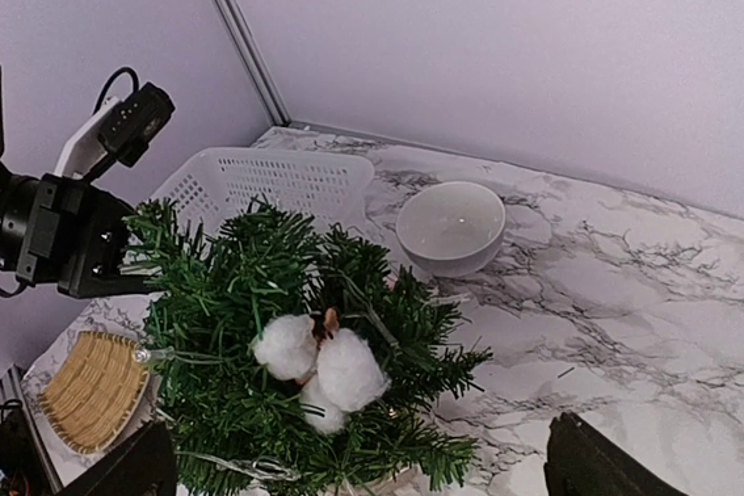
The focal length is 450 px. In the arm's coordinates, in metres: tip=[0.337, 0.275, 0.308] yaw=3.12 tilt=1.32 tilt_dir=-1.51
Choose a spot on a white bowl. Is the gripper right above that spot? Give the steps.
White bowl: at (450, 226)
Where the gripper would land: below the picture
Error right in the picture ≈ 0.031 m
Error up in the picture ≈ 0.345 m
Picture right, in the arm's axes = (cos(yaw), sin(yaw)) = (cos(3.12), sin(3.12)) = (-1.000, 0.022)
Picture up, in the arm's axes = (-sin(yaw), cos(yaw)) = (-0.022, -1.000)
Move = error right · picture right + error up · picture up = 0.031 · (-1.000, 0.022) + 0.345 · (-0.022, -1.000) = (-0.039, -0.344) m
Target = tip + move = (0.337, 0.275) + (-0.039, -0.344) = (0.298, -0.069) m
Distance to move = √((-0.039)² + (-0.344)²) = 0.346 m
Lined up (within 0.02 m)? 0.346 ≥ 0.02, so no
